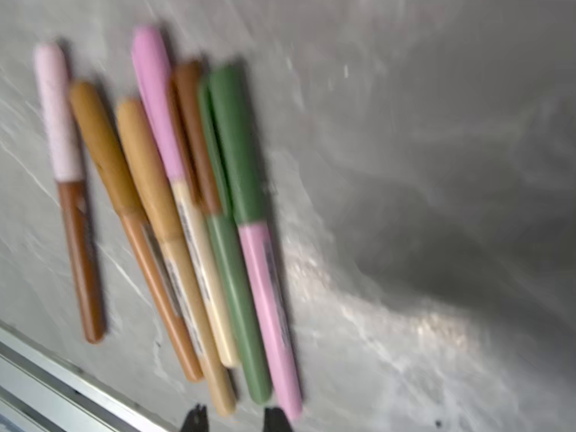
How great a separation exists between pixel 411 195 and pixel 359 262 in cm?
3.0

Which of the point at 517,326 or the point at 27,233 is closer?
the point at 517,326

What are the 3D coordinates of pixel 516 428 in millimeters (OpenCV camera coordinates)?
(79, 70, 150)

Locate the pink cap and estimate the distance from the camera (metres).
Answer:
[155,103], 0.148 metres

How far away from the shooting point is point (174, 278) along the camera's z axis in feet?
0.535

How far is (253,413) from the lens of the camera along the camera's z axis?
179mm

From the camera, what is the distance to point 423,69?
0.135 metres

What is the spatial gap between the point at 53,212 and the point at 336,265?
14.8 cm

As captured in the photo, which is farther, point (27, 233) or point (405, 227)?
point (27, 233)

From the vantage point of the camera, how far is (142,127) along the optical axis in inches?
6.09

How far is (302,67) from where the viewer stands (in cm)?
14.4

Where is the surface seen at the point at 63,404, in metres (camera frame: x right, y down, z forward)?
(-0.132, 0.104, 0.211)

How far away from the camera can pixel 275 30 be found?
0.144 metres

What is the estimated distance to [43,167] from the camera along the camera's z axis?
0.185m

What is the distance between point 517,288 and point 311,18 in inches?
4.41

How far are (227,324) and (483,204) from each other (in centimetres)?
10.4

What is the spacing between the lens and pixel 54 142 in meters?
0.166
